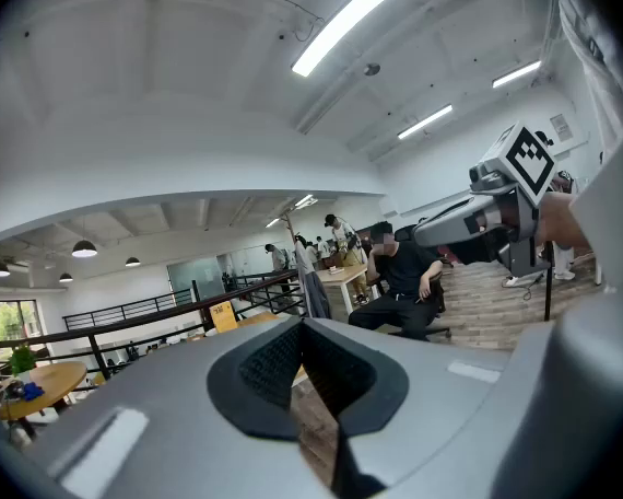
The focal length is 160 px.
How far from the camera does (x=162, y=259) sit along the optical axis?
15.268 ft

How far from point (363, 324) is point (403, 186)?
13.760ft

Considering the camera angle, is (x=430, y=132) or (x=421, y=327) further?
(x=430, y=132)

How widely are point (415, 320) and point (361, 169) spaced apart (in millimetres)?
3873

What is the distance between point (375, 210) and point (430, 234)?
5.22m

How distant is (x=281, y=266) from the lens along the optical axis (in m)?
4.32

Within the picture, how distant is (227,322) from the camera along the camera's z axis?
109.6cm

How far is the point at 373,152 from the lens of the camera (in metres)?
4.13

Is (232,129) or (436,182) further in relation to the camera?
(436,182)

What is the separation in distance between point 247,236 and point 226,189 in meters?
5.14

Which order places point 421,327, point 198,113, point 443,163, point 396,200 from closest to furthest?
point 421,327 → point 198,113 → point 443,163 → point 396,200

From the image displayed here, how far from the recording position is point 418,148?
11.467 ft

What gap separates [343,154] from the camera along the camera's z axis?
138.42 inches

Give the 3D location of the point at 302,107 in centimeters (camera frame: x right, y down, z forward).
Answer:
(-12.7, -257.1, 238.1)

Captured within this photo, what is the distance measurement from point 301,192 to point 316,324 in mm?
2685

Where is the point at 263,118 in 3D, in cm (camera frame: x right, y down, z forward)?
(-79.6, -226.9, 228.1)

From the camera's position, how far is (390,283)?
144.8 cm

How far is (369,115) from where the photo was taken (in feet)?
9.09

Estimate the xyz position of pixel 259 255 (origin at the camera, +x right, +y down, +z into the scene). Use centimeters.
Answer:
(-214.5, 26.4, 658.9)

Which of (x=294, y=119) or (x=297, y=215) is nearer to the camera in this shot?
(x=294, y=119)

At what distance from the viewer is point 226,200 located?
475.9cm

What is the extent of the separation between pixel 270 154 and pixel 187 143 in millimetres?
1212

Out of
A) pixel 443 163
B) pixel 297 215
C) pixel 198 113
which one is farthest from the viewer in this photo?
pixel 297 215
